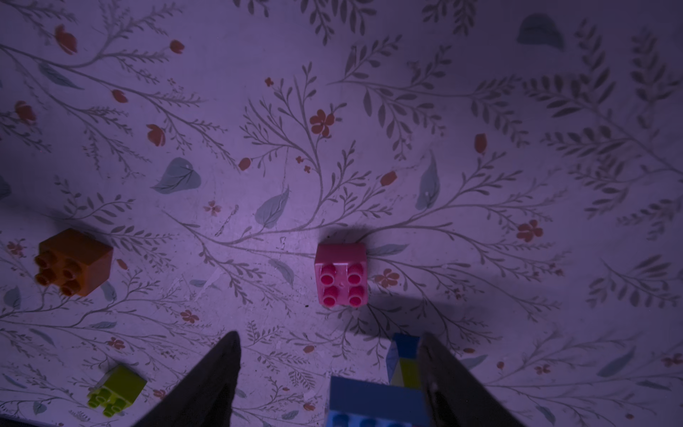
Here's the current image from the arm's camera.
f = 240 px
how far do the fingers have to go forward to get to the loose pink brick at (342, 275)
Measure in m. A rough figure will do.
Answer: 0.05 m.
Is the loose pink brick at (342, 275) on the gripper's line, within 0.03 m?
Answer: Yes.
